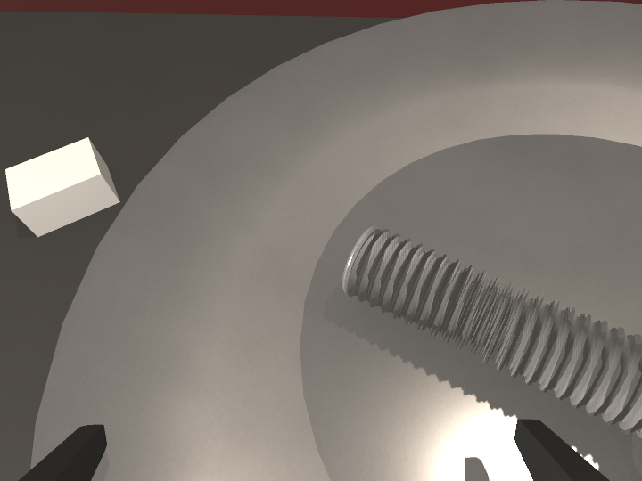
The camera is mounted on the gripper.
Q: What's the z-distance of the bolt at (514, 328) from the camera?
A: about 9.5 cm
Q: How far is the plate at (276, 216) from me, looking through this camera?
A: about 14.1 cm
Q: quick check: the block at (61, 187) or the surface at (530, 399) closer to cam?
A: the surface at (530, 399)
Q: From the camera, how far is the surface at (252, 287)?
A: about 12.7 cm
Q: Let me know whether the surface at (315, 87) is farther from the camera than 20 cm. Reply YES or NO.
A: NO
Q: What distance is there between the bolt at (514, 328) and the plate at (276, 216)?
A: about 7.6 cm
